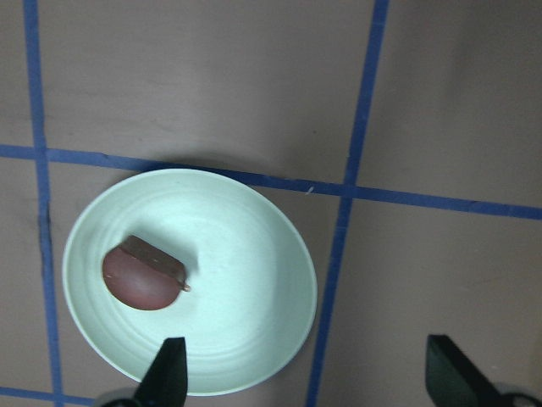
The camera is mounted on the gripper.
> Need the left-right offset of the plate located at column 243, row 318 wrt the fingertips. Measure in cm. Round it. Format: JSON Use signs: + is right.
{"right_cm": -4}
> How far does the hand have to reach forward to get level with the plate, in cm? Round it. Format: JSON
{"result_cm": 17}
